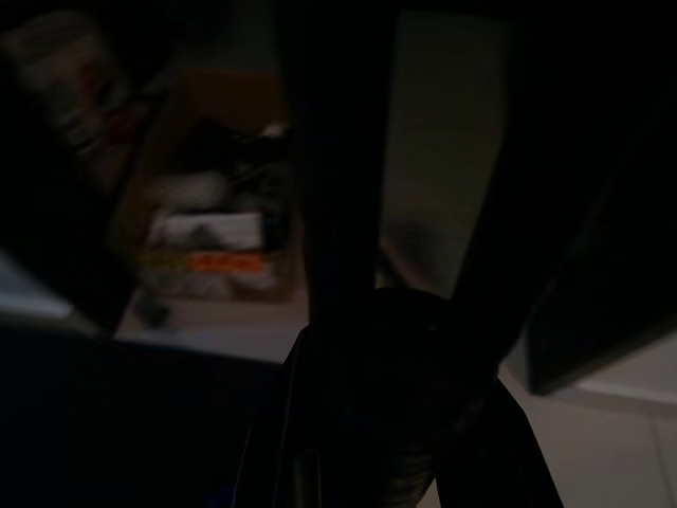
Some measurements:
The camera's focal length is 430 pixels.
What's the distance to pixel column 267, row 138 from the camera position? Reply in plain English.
About 29.4 inches.
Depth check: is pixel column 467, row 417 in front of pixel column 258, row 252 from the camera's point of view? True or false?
true
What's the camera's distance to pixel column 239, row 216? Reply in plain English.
It's roughly 23.3 inches from the lens.
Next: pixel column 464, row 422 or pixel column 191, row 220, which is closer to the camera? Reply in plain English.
It's pixel column 464, row 422.
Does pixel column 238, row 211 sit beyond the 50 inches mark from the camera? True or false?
false
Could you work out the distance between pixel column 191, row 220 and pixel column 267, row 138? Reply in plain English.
Close to 8.9 inches.
